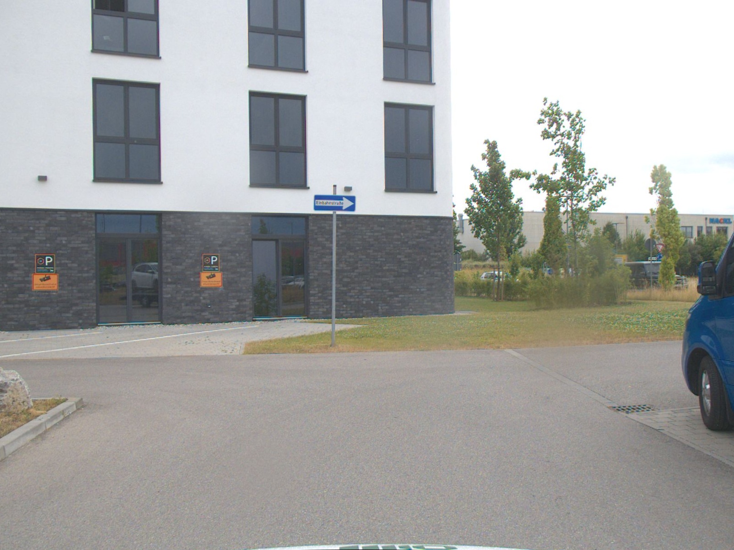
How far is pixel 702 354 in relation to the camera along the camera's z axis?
7692 millimetres

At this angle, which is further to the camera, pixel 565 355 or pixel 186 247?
pixel 186 247

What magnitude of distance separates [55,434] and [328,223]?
48.8 ft

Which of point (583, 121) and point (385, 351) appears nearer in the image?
point (385, 351)

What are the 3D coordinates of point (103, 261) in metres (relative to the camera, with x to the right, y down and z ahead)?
(-6.94, -0.34, 19.45)

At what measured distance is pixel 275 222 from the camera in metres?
21.0

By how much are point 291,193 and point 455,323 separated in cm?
608

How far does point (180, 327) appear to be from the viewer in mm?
18812

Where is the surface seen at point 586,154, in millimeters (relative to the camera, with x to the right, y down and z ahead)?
(7456, -3904, 25240)

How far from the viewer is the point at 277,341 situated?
50.5 ft

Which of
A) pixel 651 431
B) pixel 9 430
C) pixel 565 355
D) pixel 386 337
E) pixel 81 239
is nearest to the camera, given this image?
pixel 9 430

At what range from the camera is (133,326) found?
19.3m

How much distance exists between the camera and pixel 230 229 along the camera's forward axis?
20.3m

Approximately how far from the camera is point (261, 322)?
20.6 m

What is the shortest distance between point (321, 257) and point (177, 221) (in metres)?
4.17

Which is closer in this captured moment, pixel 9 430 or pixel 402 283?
pixel 9 430

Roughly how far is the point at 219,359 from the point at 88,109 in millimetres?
9704

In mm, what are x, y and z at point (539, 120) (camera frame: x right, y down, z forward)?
(5960, -5077, 25615)

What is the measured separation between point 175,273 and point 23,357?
697cm

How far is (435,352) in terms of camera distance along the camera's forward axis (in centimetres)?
1319

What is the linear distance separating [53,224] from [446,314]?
11.2m

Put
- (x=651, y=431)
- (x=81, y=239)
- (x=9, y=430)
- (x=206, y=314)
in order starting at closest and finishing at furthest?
(x=9, y=430)
(x=651, y=431)
(x=81, y=239)
(x=206, y=314)

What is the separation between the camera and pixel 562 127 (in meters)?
25.4
